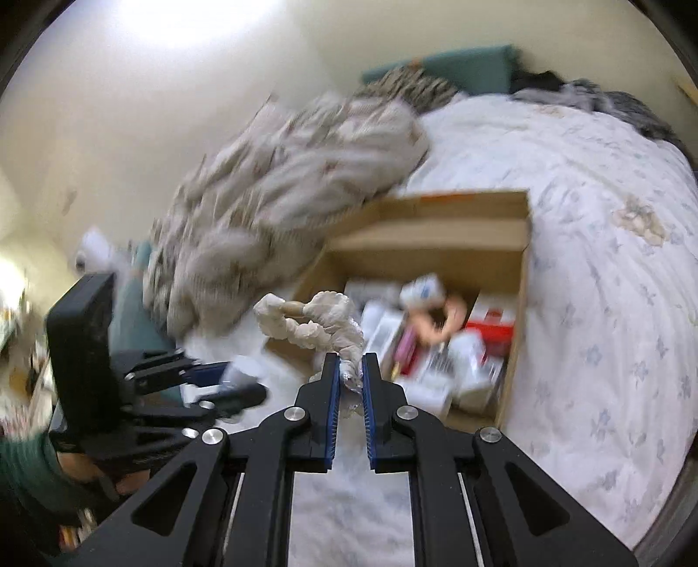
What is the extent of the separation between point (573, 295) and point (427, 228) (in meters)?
0.24

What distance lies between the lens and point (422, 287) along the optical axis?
32.0 centimetres

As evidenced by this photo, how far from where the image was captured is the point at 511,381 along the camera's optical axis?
174 mm

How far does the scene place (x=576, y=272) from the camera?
0.26 meters

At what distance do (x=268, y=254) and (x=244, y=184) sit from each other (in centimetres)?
23.3

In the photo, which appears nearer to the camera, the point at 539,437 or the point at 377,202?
the point at 539,437

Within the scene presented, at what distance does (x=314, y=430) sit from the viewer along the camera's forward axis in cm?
7.5

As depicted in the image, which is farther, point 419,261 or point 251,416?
point 251,416

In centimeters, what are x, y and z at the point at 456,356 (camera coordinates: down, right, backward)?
(6.3, 10.1, -23.7)

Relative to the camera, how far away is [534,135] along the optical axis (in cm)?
48.1

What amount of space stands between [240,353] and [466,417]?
0.43 meters

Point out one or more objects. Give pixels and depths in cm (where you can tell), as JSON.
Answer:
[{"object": "white flower-print bed sheet", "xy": [611, 305]}, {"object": "white ruffled scrunchie", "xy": [312, 320], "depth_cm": 13.4}]

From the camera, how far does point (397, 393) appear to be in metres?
0.09

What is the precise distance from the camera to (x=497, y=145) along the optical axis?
522mm

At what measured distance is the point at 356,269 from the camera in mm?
410

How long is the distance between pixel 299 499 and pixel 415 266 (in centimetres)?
34.3

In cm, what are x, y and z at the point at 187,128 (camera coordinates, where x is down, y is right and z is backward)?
(-93.7, -94.7, -113.6)

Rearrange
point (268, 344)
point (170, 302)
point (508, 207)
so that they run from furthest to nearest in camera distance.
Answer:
point (170, 302)
point (508, 207)
point (268, 344)
